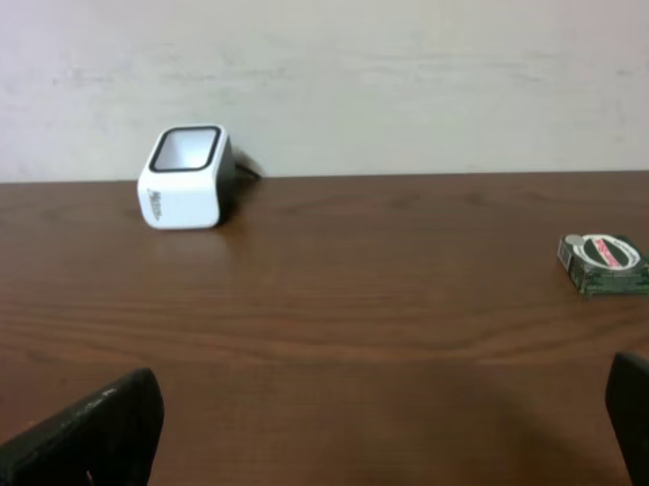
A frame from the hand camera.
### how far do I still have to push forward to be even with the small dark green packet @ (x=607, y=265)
Close to 26 cm.

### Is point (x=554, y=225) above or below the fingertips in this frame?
In the frame, point (x=554, y=225) is above the fingertips.

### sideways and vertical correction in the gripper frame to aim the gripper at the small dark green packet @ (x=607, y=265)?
It's 20 cm right and 10 cm down.

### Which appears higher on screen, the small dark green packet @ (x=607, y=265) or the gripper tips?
In the image, the small dark green packet @ (x=607, y=265) appears higher than the gripper tips.

